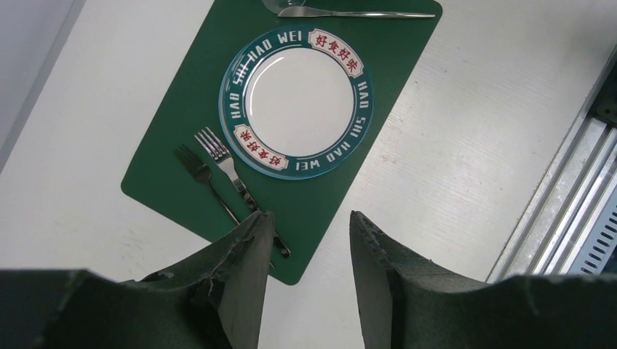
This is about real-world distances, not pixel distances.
<question>How far are the spot at pixel column 308, row 53 and the spot at pixel column 235, row 98 from each other?</question>
<answer>about 11.8cm</answer>
<question>Determine the distance from the spot at pixel column 450, row 187 to the spot at pixel column 207, row 57.</question>
<answer>about 39.6cm</answer>
<question>What is the distance between the camera and the spot at pixel column 450, row 187?</question>
<answer>about 44.1cm</answer>
